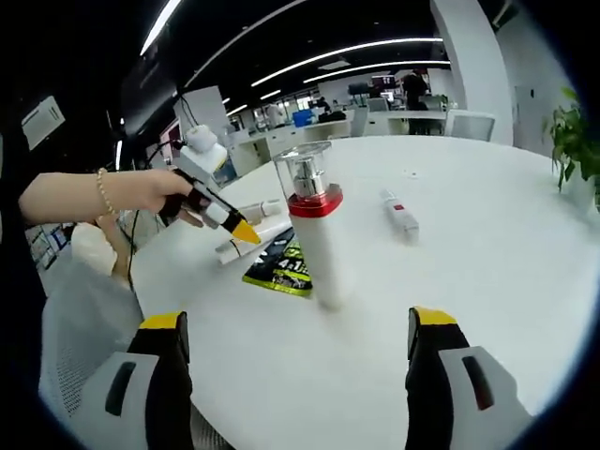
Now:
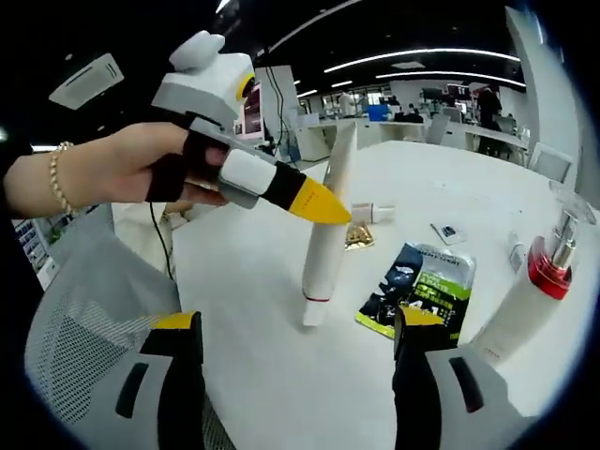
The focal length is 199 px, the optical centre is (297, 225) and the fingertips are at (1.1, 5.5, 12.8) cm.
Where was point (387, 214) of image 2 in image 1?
[275, 206]
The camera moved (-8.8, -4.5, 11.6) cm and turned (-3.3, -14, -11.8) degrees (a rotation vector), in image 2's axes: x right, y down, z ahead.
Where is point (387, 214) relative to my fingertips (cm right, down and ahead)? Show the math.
In image 1: (275, 206)
Lens distortion: too large to triangulate
Estimated depth ≈ 31.8 cm
Right of the camera ≈ 15.6 cm
Down from the camera ≈ -2.0 cm
Offset = (right, down, depth) - fingertips = (15.6, -2.0, 31.8) - (1.1, 5.5, 12.8) = (14.5, -7.5, 19.0) cm
Between the fingers? no
